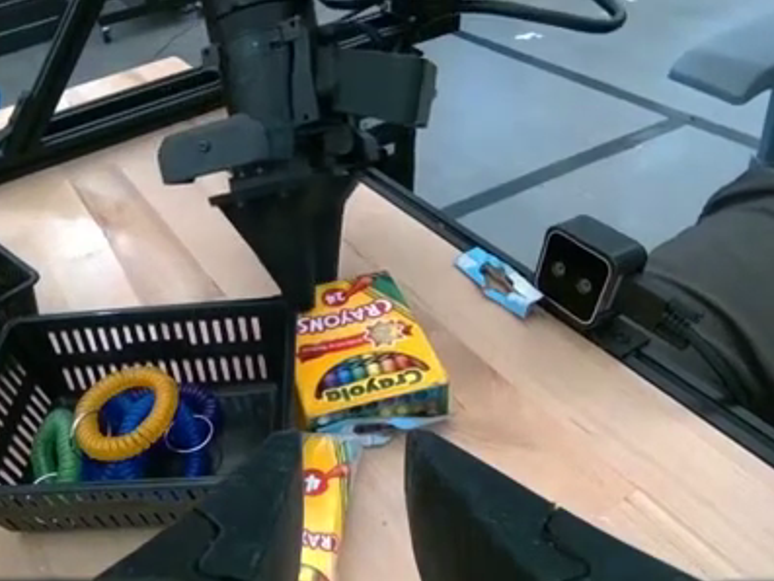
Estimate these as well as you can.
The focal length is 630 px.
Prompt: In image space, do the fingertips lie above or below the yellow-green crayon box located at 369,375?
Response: Below.

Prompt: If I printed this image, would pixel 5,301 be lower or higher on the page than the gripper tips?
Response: Higher.

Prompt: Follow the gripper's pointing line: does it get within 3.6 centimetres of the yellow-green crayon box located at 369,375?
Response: No.

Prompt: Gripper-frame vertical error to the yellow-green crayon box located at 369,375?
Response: 6.5 centimetres down.

